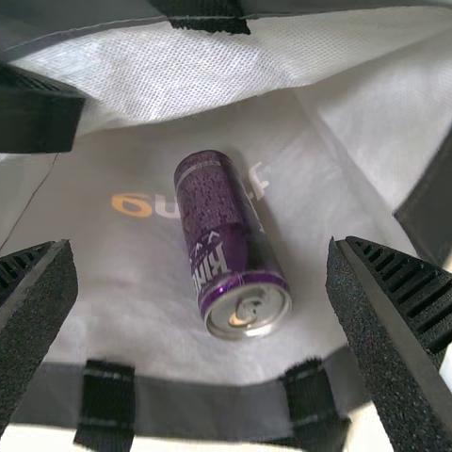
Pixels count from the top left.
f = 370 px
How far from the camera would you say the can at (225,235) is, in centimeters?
Looks like 22.6 cm.
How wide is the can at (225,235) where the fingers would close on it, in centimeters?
About 5.2 cm, judging by the image.
